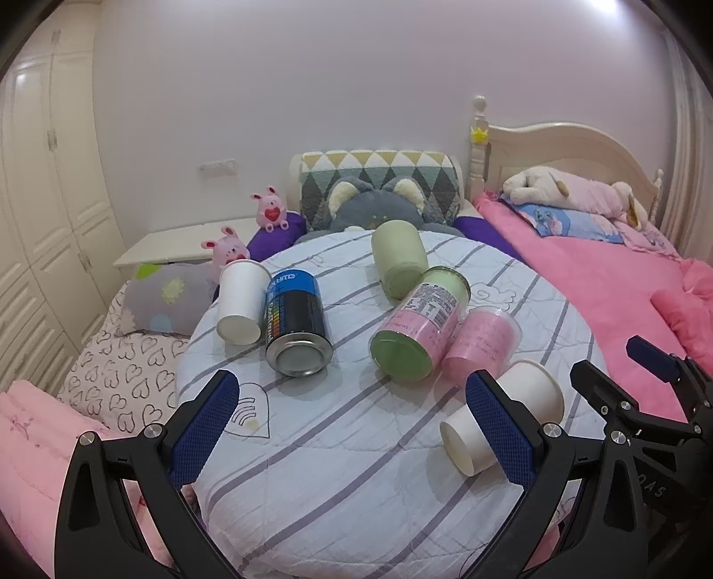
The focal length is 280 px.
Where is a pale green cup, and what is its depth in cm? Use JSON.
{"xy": [399, 258], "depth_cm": 34.2}
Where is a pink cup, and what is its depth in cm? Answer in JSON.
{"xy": [484, 345], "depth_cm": 21.9}
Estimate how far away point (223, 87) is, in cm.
92.7
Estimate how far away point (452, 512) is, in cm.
14.5
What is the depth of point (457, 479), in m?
0.168
